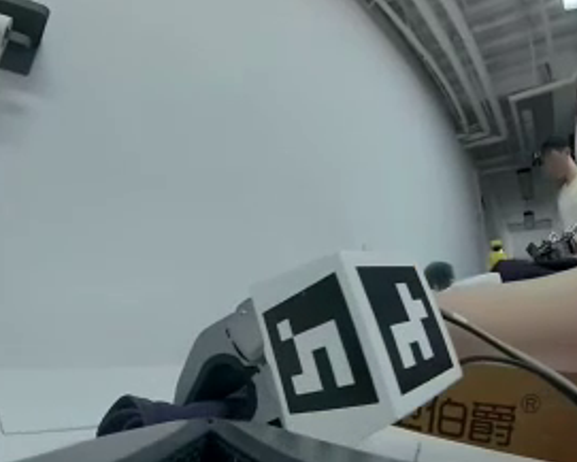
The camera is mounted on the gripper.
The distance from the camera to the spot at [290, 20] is 1.19 m.
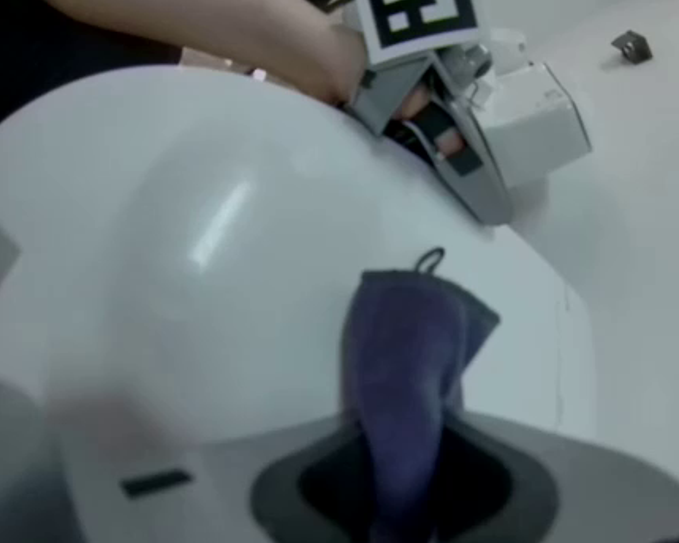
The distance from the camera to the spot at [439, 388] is 0.08 m.
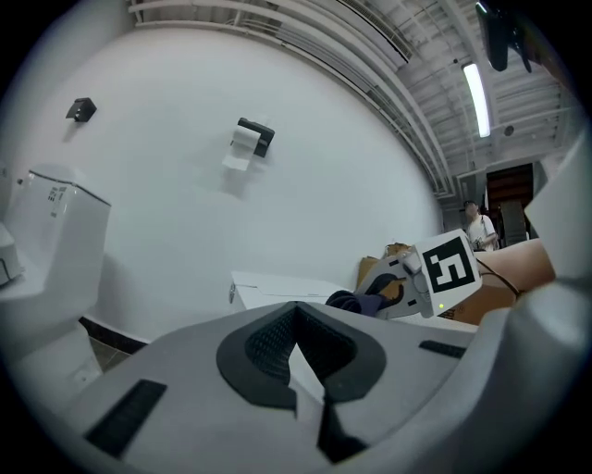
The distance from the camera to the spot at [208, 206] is 0.50 m.
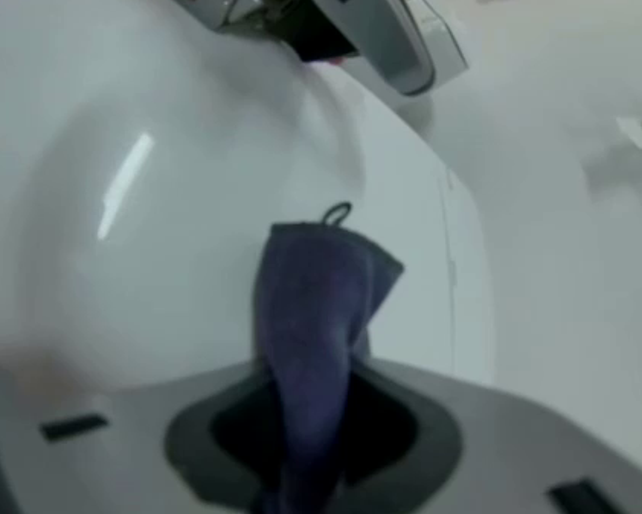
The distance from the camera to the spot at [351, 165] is 0.17 m.
